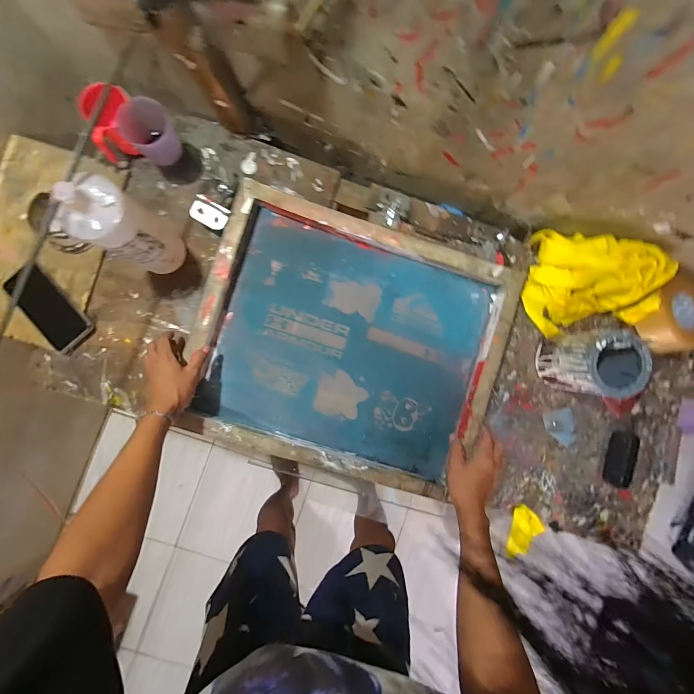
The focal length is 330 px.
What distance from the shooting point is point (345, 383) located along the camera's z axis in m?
0.632

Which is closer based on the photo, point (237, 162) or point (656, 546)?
point (237, 162)

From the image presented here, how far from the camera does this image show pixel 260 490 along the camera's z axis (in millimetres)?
1216

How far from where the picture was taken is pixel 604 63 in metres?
0.346

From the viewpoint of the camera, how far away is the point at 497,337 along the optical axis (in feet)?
2.017

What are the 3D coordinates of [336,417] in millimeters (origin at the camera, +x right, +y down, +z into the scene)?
(-19, 136, 633)

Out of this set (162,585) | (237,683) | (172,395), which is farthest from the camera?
(162,585)

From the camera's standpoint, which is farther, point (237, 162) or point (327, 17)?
point (237, 162)

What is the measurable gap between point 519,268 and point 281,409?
21.40 inches

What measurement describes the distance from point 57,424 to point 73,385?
1.660 ft

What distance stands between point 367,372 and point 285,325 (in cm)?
17.9

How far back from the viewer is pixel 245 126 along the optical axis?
61.3cm

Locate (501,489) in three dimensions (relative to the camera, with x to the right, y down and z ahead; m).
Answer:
(0.305, 0.282, 0.651)

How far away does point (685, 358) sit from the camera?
66.8 centimetres

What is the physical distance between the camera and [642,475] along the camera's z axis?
652 millimetres

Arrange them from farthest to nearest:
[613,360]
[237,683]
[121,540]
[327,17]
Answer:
1. [613,360]
2. [327,17]
3. [121,540]
4. [237,683]

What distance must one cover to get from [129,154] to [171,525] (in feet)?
3.804

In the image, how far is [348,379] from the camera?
632mm

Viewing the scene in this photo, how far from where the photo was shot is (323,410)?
62.8cm

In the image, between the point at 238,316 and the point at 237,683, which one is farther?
the point at 238,316

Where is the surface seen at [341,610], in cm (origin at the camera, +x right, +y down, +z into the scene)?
(-1.0, 45.1, 56.3)

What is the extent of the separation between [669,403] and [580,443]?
0.193m

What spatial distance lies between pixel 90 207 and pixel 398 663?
2.628ft
